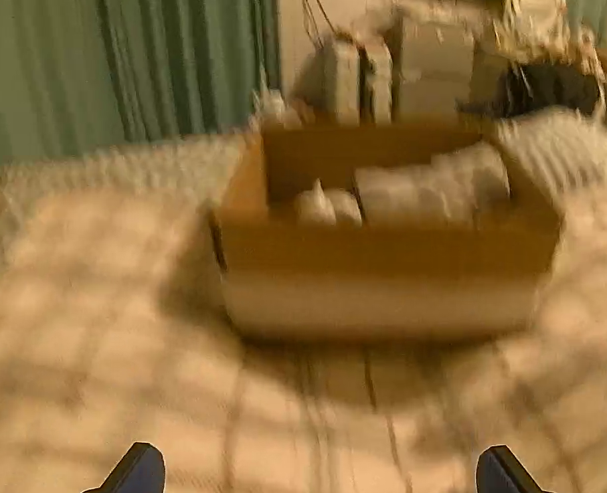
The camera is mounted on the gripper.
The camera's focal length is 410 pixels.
(1) Tell me the distance between the camera and the point at 272,213.
Options: 41cm | 67cm
Solution: 41cm
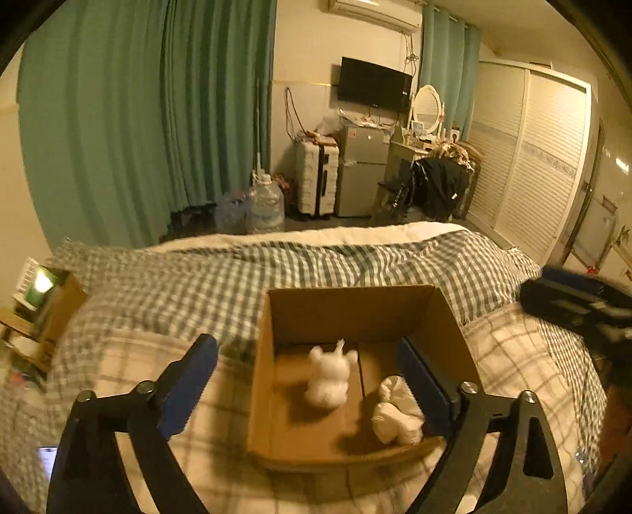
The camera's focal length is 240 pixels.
(2) Tell me the distance between the camera and the point at 341,206.
Options: 53cm | 103cm | 385cm | 199cm
Solution: 199cm
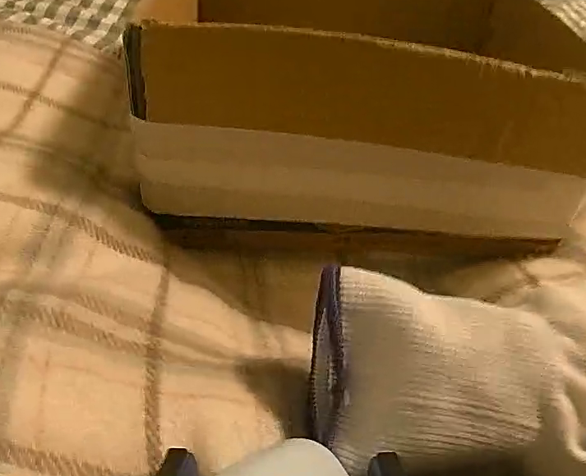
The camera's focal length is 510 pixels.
(3) Tell me the distance between the camera and the point at 348,250.
Options: 86cm | 46cm | 13cm | 25cm
Solution: 25cm
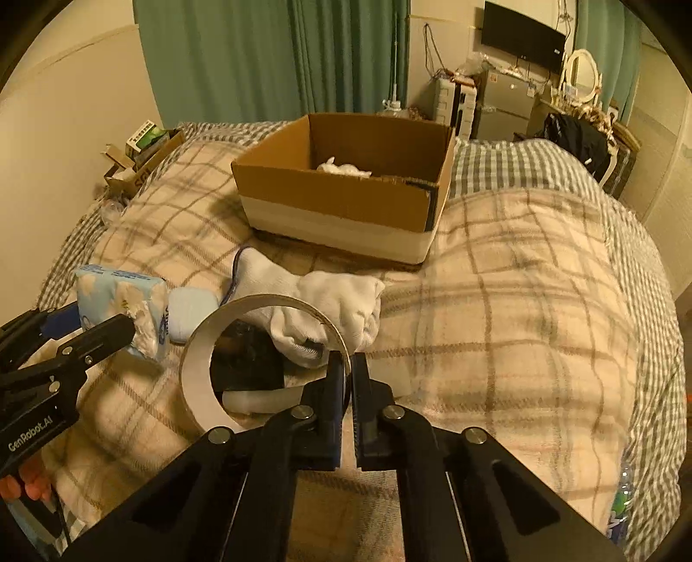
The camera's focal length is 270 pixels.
(4) Tell me the distance between the camera and the point at 336,352.
Options: 7cm | 5cm | 12cm
Solution: 12cm
